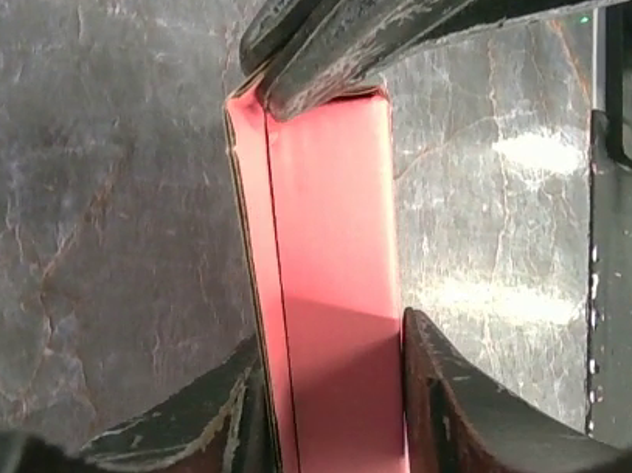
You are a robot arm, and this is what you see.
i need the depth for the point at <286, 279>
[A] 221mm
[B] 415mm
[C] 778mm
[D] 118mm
D

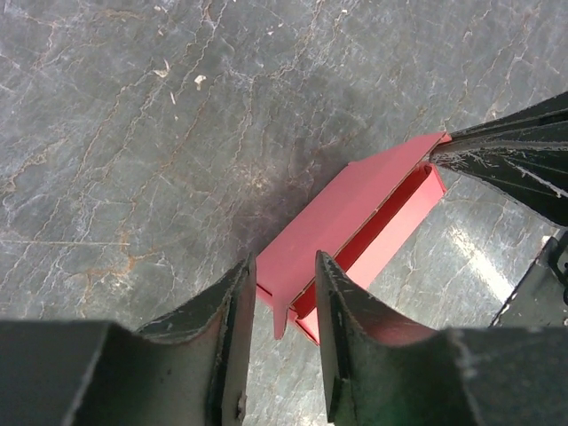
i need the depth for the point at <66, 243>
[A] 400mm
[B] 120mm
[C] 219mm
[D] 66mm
C

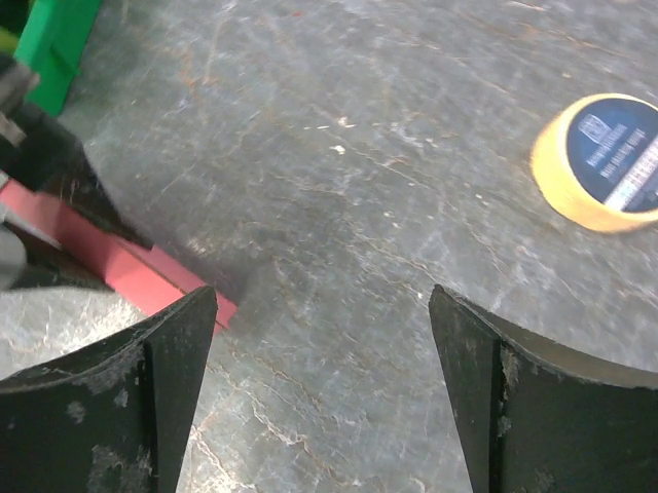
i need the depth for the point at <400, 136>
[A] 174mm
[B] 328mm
B

